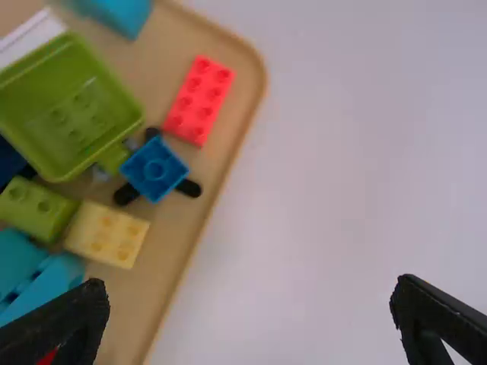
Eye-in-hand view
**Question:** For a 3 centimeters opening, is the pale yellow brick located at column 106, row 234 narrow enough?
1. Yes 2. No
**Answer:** 2.

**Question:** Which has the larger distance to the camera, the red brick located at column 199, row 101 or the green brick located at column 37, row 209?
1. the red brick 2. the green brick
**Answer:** 1.

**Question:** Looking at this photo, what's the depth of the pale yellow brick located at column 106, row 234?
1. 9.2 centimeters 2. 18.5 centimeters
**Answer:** 2.

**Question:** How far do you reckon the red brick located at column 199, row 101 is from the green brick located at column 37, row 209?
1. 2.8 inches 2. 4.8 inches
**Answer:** 2.

